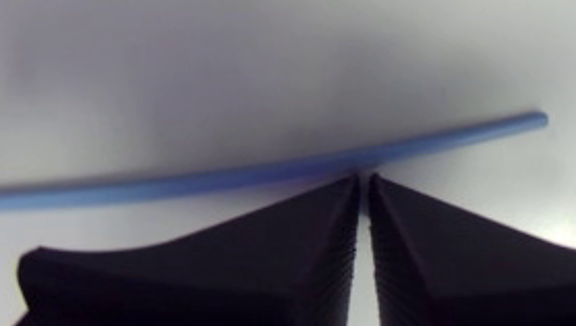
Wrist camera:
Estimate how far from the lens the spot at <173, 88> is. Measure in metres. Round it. 0.12 m
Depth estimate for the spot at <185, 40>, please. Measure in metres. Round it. 0.12 m
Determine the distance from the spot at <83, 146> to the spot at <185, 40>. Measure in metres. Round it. 0.05 m
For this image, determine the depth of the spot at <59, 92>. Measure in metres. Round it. 0.13 m
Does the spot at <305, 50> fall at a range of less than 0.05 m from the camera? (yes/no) no
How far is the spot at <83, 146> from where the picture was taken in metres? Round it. 0.13 m
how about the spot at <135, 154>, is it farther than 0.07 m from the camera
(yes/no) yes
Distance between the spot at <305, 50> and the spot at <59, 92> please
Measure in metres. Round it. 0.08 m
